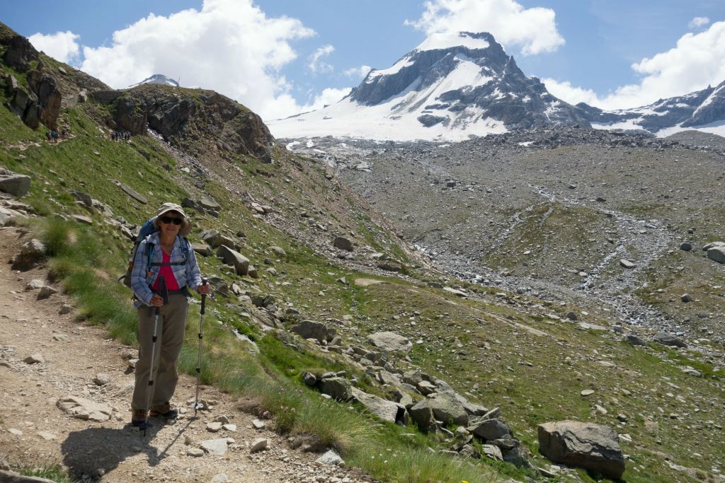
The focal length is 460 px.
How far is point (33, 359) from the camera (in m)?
8.211
